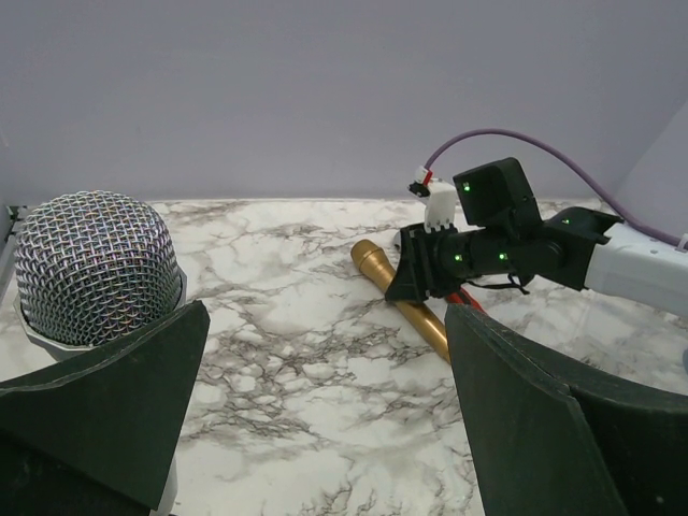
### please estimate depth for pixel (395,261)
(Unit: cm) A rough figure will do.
~70 cm

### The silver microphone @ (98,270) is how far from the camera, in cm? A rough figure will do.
~11 cm

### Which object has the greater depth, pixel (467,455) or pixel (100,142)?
Pixel (100,142)

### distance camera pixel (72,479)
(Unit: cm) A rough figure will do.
~7 cm

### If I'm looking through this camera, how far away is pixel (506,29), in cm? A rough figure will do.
~62 cm

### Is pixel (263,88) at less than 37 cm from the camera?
No

